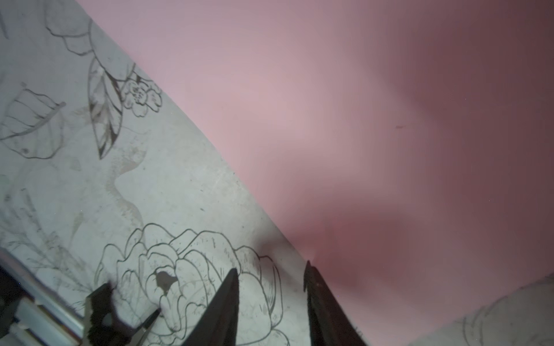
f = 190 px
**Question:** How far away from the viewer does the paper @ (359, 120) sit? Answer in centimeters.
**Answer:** 8.8cm

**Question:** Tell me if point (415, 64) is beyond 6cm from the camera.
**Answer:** yep

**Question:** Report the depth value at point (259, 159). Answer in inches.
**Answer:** 3.9in

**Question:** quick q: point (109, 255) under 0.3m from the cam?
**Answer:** yep

